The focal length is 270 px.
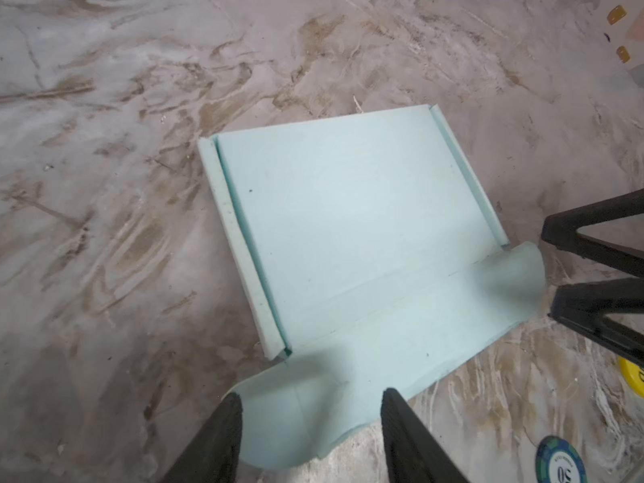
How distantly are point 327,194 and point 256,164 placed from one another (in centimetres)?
3.8

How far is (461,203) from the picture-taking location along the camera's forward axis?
0.561 ft

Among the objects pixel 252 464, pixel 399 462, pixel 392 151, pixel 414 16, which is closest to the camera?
pixel 399 462

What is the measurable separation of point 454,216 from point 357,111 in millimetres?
114

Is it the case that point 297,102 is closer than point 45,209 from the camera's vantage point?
No

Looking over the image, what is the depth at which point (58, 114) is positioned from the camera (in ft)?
0.488

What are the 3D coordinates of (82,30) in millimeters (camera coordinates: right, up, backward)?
(-150, 123, -169)

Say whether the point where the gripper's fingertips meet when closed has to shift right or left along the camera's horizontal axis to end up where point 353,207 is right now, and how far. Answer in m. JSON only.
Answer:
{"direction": "right", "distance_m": 0.021}

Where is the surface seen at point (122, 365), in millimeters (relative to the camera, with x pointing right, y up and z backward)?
(-94, -55, -122)

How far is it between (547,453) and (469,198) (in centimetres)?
16.5

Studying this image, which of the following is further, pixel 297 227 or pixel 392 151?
pixel 392 151

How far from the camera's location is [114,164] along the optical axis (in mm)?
150

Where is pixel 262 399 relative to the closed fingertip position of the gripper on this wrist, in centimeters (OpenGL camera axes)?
(-1.8, -0.2, -1.1)

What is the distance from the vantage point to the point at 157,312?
0.134 m

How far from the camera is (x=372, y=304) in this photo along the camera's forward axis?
130mm

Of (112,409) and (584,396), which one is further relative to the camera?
(584,396)

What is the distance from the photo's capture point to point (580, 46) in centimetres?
40.3

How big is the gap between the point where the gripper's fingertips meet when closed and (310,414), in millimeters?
19

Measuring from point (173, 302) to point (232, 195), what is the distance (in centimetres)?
6.2

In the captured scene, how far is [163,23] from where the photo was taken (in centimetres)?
19.1

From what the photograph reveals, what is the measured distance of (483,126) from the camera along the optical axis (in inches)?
10.74

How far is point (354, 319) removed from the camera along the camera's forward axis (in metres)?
0.124

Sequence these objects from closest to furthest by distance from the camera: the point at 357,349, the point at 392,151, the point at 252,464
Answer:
the point at 252,464, the point at 357,349, the point at 392,151

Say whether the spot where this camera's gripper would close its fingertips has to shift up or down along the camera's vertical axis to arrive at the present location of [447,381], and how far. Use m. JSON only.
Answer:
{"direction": "down", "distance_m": 0.030}

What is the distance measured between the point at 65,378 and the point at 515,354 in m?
0.269

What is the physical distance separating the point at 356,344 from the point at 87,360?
123 millimetres

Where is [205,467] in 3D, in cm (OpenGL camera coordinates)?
(-2.8, -5.0, -6.1)
